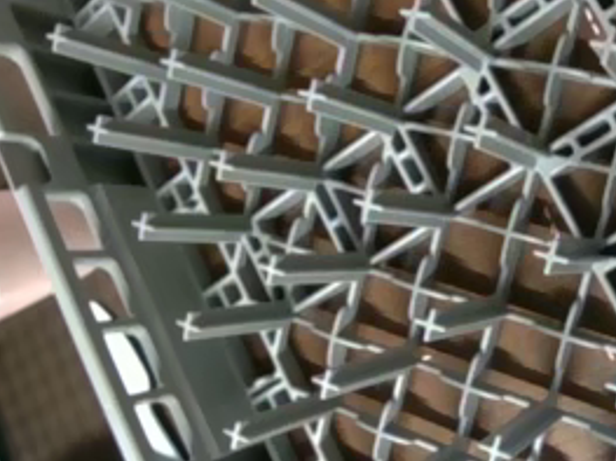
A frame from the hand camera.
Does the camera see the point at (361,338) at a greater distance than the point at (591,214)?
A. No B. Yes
B. Yes
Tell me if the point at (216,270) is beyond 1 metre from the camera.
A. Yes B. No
B. No
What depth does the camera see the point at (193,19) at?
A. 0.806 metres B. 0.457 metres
B. 0.457 metres
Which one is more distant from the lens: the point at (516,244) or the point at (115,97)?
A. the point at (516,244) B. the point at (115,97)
B. the point at (115,97)
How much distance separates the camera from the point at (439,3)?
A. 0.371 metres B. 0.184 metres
A. 0.371 metres
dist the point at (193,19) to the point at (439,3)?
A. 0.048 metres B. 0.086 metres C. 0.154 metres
C. 0.154 metres
